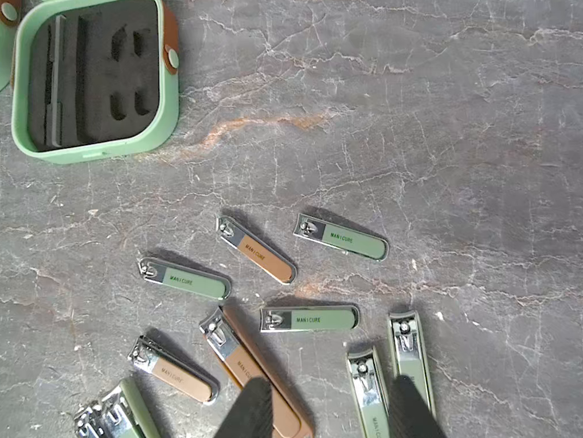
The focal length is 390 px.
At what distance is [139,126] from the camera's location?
0.263 meters

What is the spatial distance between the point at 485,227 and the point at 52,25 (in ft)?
1.062

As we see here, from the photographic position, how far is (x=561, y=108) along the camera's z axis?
21.6 cm

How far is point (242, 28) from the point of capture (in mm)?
269

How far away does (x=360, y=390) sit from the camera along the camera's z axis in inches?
8.37

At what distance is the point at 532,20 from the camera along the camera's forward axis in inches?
8.89

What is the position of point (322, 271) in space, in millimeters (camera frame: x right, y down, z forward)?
(20, 29, 239)

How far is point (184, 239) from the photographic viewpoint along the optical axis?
0.261 metres

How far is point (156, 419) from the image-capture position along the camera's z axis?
0.815 ft

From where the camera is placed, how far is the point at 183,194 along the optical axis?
0.265 meters

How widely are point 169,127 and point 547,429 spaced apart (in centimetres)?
27.9

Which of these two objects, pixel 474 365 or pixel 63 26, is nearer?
pixel 474 365

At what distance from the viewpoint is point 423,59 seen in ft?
0.783

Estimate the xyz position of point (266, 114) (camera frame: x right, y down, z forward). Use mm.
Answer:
(-16, -66, 260)

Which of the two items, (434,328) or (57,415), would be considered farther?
(57,415)

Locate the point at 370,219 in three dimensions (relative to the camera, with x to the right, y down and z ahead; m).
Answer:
(0.050, -0.001, 0.236)

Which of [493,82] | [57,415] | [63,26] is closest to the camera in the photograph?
[493,82]

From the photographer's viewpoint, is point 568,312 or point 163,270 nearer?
point 568,312

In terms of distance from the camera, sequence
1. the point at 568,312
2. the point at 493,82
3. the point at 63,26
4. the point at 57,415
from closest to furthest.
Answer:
1. the point at 568,312
2. the point at 493,82
3. the point at 57,415
4. the point at 63,26

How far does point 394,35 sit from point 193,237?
18.1 cm

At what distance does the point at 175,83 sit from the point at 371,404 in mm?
221

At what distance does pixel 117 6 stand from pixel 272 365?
25.3 cm

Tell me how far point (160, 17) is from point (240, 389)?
0.737 ft
